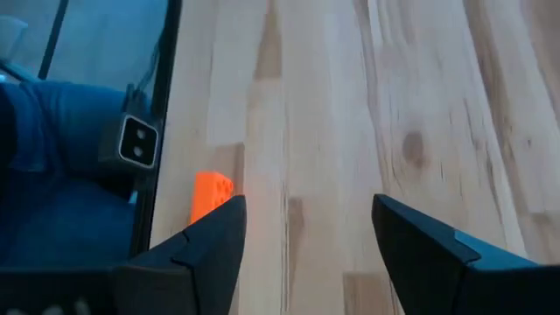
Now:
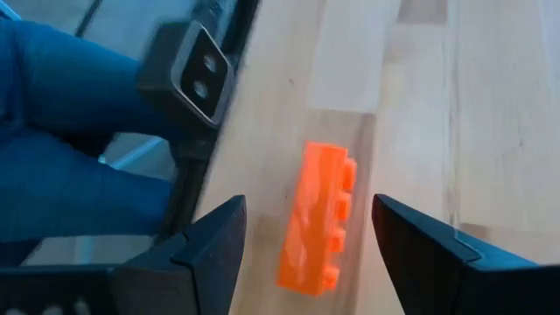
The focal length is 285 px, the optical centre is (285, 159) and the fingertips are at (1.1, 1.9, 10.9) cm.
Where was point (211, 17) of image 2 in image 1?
[137, 104]
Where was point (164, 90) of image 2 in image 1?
[114, 159]
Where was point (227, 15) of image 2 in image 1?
[149, 93]
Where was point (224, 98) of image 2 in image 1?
[157, 151]
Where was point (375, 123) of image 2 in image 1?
[244, 150]
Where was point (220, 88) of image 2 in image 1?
[153, 146]
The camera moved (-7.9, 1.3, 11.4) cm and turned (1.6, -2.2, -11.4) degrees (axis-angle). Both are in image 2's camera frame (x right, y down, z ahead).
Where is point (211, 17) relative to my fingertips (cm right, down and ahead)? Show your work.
Match in image 1: (137, 104)
Lens distortion: small
With the camera's turn undone = (137, 104) rotated by (-1.6, 2.2, 11.4) degrees = (164, 87)
Disparity in y = 87 − 17 = 70 px
Pixels from centre = 87 − 159 = -72 px
Depth = (focal length × move down − pixels from centre × move ahead) / disparity = (285 × 1.3 − (-72) × 11.4) / 70 = (370.5 − (-820.8)) / 70 = 1191.3 / 70 = 17.0 cm
Right of the camera = (x − centre x) × depth / focal length = (211 − 285) × 17.0 / 285 = -4.4 cm
Down from the camera = (y − centre y) × depth / focal length = (17 − 159) × 17.0 / 285 = -8.5 cm
From the fingertips = (right, down, depth) − fingertips = (-4.4, -8.5, 17.0) − (1.1, 1.9, 10.9) = (-5.5, -10.4, 6.1) cm
Between the fingers? no
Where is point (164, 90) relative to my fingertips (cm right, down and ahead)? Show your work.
Match in image 1: (114, 159)
Lens distortion: small
With the camera's turn undone = (114, 159) rotated by (-1.6, 2.2, 11.4) degrees = (131, 135)
Disparity in y = 135 − 90 = 45 px
Pixels from centre = 135 − 159 = -24 px
Depth = (focal length × move down − pixels from centre × move ahead) / disparity = (285 × 1.3 − (-24) × 11.4) / 45 = (370.5 − (-273.6)) / 45 = 644.1 / 45 = 14.3 cm
Right of the camera = (x − centre x) × depth / focal length = (164 − 285) × 14.3 / 285 = -6.1 cm
Down from the camera = (y − centre y) × depth / focal length = (90 − 159) × 14.3 / 285 = -3.5 cm
From the fingertips = (right, down, depth) − fingertips = (-6.1, -3.5, 14.3) − (1.1, 1.9, 10.9) = (-7.2, -5.4, 3.4) cm
Between the fingers? no
